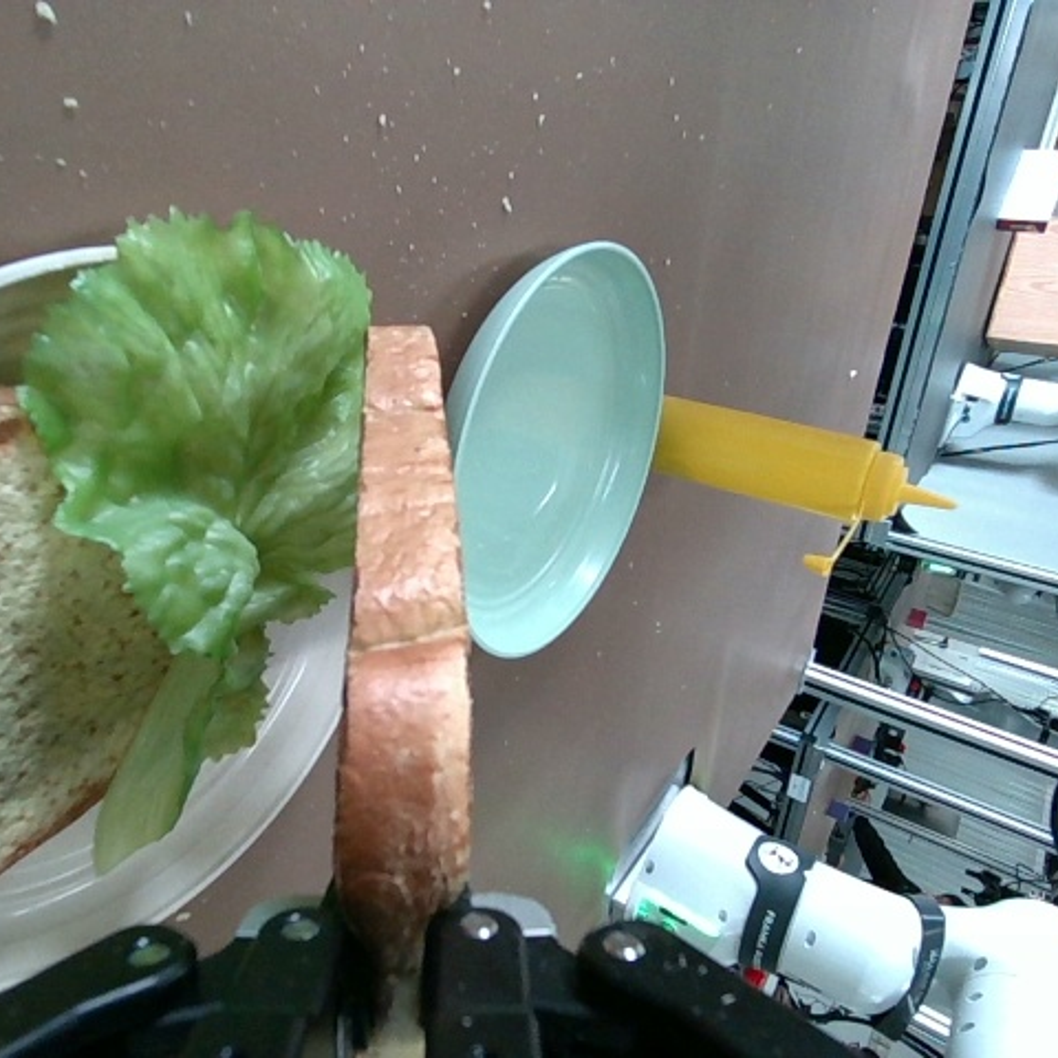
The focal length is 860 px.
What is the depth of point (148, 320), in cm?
18.8
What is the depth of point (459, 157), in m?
0.32
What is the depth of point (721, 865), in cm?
83.6
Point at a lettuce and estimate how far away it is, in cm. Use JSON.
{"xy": [197, 441], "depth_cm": 20.3}
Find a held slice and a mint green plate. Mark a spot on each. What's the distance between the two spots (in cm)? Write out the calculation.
Held slice: at (404, 660), depth ≈ 12.1 cm
Mint green plate: at (549, 441), depth ≈ 44.1 cm
Offset across the image ≈ 8.6 cm
Depth offset = 44.1 - 12.1 = 32.0 cm
Total distance = sqrt(offset across the image^2 + depth offset^2) = sqrt(8.6^2 + 32.0^2) = 33.1 cm
